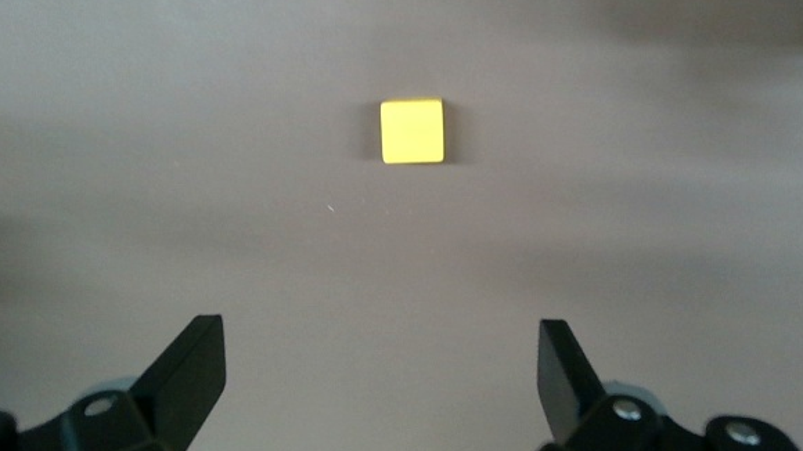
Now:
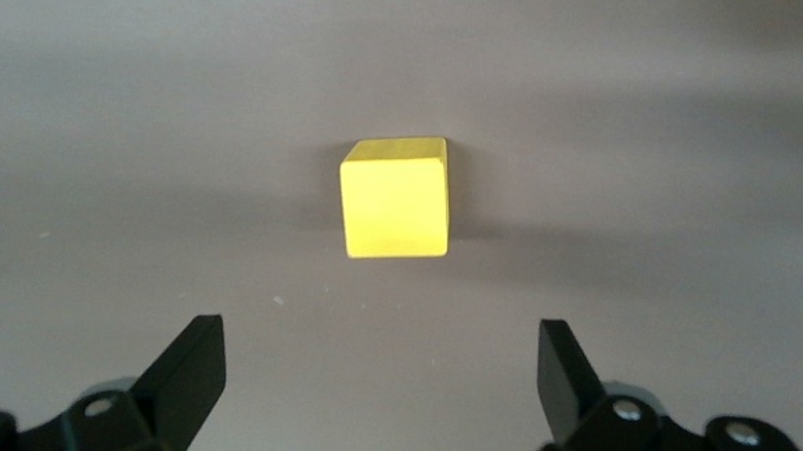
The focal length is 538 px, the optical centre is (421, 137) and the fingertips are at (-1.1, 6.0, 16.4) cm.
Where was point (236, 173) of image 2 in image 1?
[310, 121]
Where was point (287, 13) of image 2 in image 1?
[344, 20]
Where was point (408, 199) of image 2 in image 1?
[420, 127]
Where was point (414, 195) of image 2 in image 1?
[424, 124]
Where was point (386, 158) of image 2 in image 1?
[408, 102]
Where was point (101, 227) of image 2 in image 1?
[217, 158]
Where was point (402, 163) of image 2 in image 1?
[417, 104]
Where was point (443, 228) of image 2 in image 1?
[441, 147]
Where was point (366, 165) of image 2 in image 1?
[396, 104]
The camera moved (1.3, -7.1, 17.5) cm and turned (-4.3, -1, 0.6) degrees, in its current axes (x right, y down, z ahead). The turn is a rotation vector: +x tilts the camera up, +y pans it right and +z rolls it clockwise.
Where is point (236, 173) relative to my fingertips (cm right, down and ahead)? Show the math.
Match in image 1: (310, 121)
Lens distortion: small
Without the rotation = (310, 121) rotated by (4.3, 1, -0.6) degrees = (319, 82)
Disparity in y = 82 - 173 = -91 px
Pixels from centre = 82 - 137 = -55 px
Depth = (focal length * move down - pixels from centre * move ahead) / disparity = (538 * (-7.1) - (-55) * 17.5) / (-91) = (-3819.8 - (-962.5)) / (-91) = -2857.3 / (-91) = 31.4 cm
Right of the camera = (x - centre x) * depth / focal length = (236 - 421) * 31.4 / 538 = -10.8 cm
Down from the camera = (y - centre y) * depth / focal length = (173 - 137) * 31.4 / 538 = 2.1 cm
From the fingertips = (right, down, depth) - fingertips = (-10.8, 2.1, 31.4) - (-1.1, 6.0, 16.4) = (-9.7, -3.9, 15.0) cm
Would closing now pinch that exact spot? no
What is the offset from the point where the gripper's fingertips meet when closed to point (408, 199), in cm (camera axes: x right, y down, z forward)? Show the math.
Match in image 1: (420, 127)
Lens distortion: small
Without the rotation = (420, 127) rotated by (4.3, 1, -0.6) degrees = (429, 86)
Disparity in y = 86 - 199 = -113 px
Pixels from centre = 86 - 137 = -51 px
Depth = (focal length * move down - pixels from centre * move ahead) / disparity = (538 * (-7.1) - (-51) * 17.5) / (-113) = (-3819.8 - (-892.5)) / (-113) = -2927.3 / (-113) = 25.9 cm
Right of the camera = (x - centre x) * depth / focal length = (408 - 421) * 25.9 / 538 = -0.6 cm
Down from the camera = (y - centre y) * depth / focal length = (199 - 137) * 25.9 / 538 = 3.0 cm
From the fingertips = (right, down, depth) - fingertips = (-0.6, 3.0, 25.9) - (-1.1, 6.0, 16.4) = (0.5, -3.0, 9.5) cm
Would closing now pinch that exact spot? no
